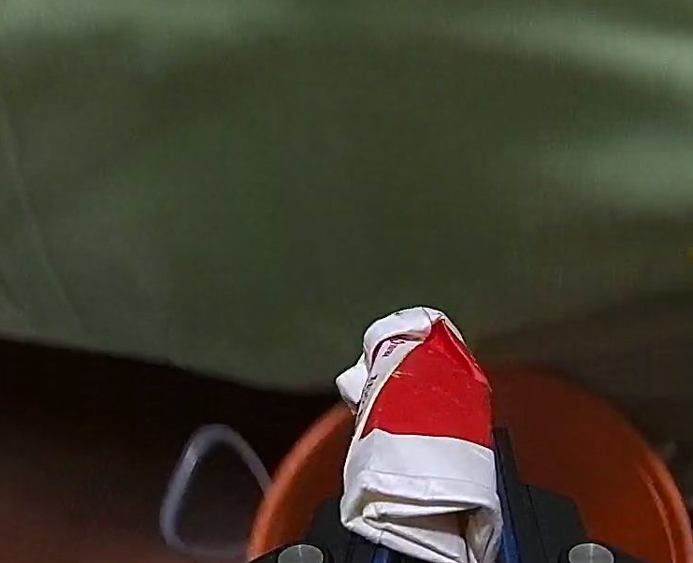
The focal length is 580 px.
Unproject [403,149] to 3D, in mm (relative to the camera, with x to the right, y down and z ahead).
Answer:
(17, -42, 177)

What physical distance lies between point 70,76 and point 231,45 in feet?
0.19

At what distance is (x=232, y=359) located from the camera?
29.3 cm

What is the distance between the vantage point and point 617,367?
0.891 ft

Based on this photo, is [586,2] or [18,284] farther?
[18,284]

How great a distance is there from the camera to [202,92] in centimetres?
16.6

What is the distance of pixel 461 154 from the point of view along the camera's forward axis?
0.17 meters

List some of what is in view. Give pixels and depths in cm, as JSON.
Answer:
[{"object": "orange bucket", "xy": [642, 483], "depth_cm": 27.7}]

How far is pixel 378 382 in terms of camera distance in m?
0.12

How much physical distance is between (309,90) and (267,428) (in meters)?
0.43

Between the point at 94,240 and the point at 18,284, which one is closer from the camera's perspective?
the point at 94,240

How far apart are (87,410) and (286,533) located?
0.39 m

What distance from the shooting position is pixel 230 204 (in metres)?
0.20

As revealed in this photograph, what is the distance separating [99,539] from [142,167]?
17.55 inches

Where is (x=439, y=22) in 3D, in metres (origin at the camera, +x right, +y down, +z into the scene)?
(0.023, -0.071, 0.144)

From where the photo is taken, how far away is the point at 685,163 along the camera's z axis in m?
0.16

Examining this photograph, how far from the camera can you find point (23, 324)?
0.31m

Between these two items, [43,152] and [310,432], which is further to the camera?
[310,432]
